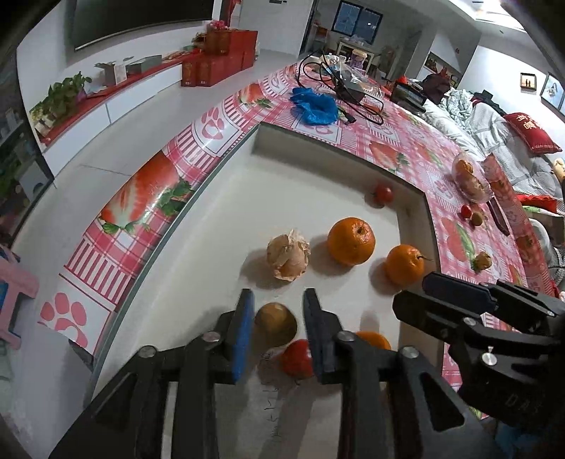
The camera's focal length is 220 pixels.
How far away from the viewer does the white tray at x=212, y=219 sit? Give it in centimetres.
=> The white tray at x=212, y=219 sits about 17.3 cm away.
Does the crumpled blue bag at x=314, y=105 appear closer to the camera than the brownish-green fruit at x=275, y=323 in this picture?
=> No
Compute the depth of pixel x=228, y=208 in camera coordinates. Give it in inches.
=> 7.2 in or so.
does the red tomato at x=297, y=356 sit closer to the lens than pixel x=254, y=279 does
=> Yes
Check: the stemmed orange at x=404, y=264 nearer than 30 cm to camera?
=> Yes
